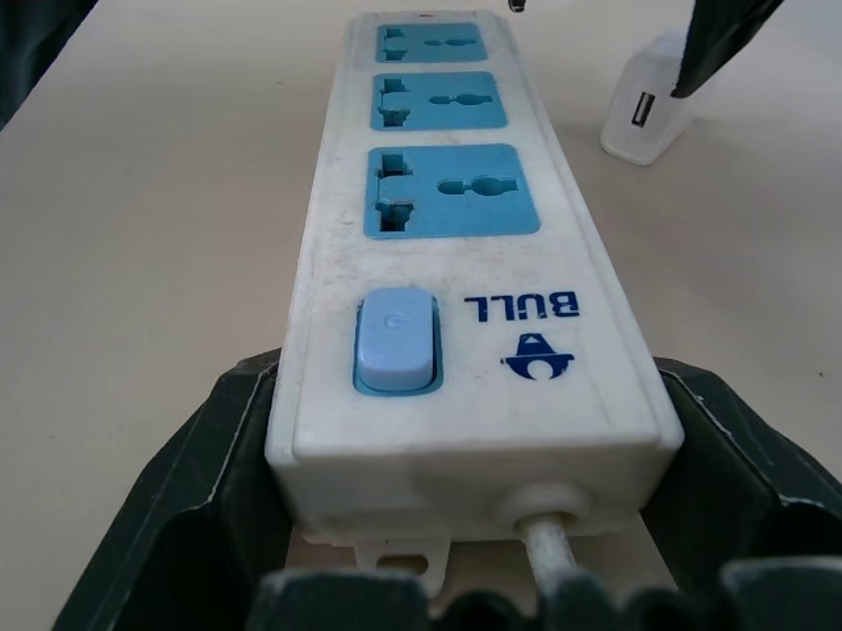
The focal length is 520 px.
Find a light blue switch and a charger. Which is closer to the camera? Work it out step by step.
Light blue switch: at (396, 341), depth ≈ 7.0 cm
Charger: at (649, 118), depth ≈ 17.4 cm
Compare the depths: 7.0 < 17.4
Closer to the camera: light blue switch
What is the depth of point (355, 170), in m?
0.11
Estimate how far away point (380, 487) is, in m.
0.07
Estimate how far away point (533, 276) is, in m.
0.08
